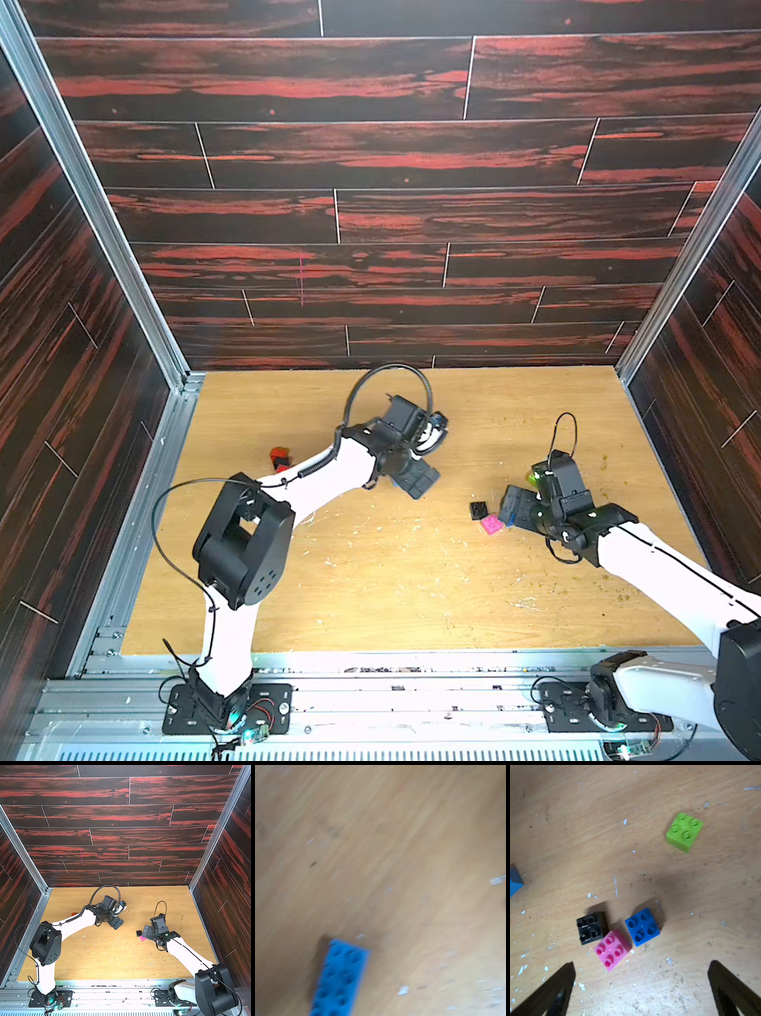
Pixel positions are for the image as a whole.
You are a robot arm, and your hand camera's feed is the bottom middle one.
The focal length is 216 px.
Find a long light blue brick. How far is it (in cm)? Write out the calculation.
Position in the image: (339, 985)
Edges: (316, 980), (358, 992)
Size in the image = sqrt((358 - 316)^2 + (992 - 980)^2) = 44 px
Actual size: about 3.4 cm
Depth = focal length * actual size / size in the image = 216 * 3.4 / 44 = 16.7 cm
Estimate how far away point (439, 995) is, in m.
0.176
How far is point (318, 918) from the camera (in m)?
0.195
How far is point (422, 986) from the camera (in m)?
0.178
